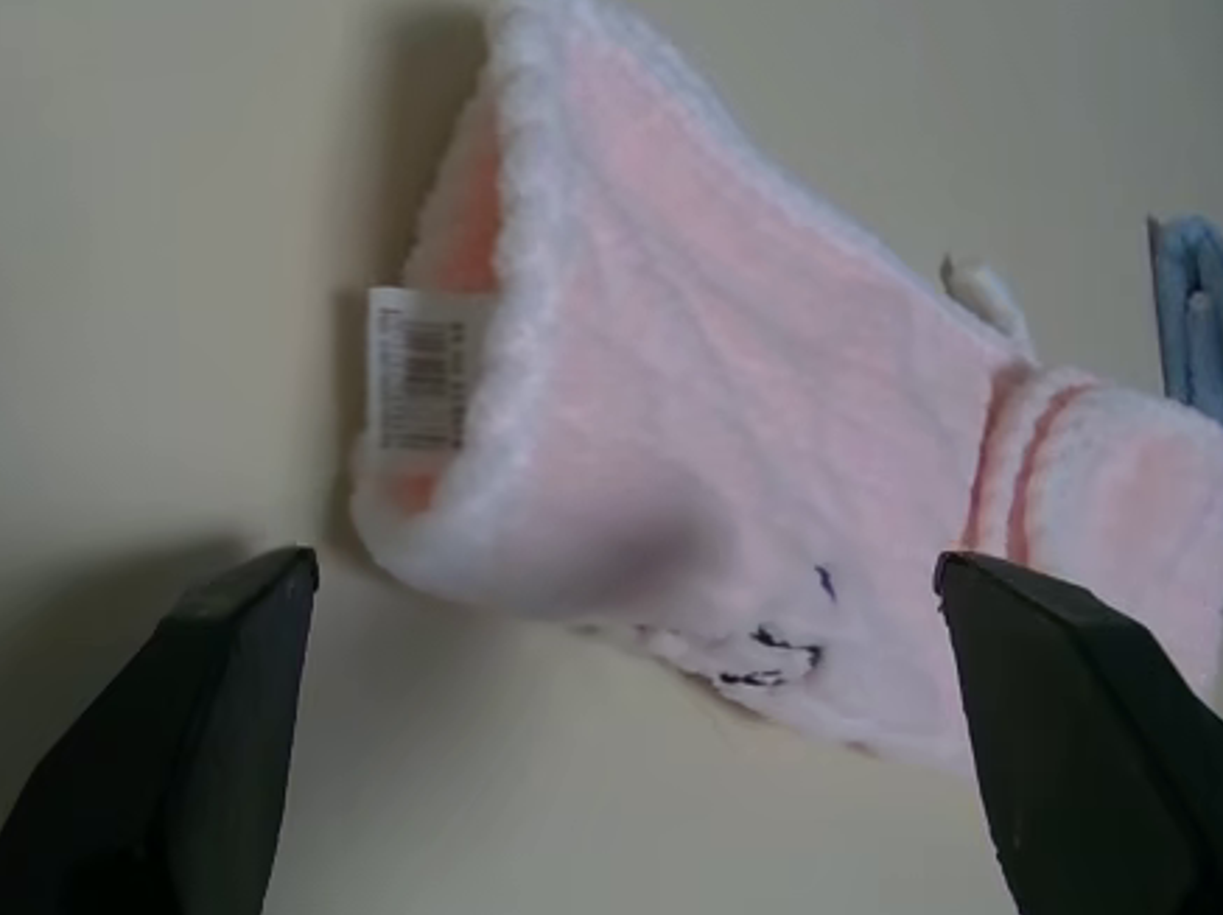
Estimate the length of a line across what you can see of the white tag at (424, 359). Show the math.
True size: about 2.3 cm
Opposite edges: (414, 469), (431, 293)
Size in the image = sqrt((431 - 414)^2 + (469 - 293)^2) = 177 px
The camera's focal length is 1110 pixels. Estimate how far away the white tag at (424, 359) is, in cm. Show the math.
Distance = focal length * true size / size in the image = 1110 * 2.3 / 177 = 14.4 cm
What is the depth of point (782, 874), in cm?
22.0
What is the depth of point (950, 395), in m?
0.270
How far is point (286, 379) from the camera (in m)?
0.148
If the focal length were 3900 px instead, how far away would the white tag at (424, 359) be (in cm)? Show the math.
Distance = focal length * true size / size in the image = 3900 * 2.3 / 177 = 50.7 cm
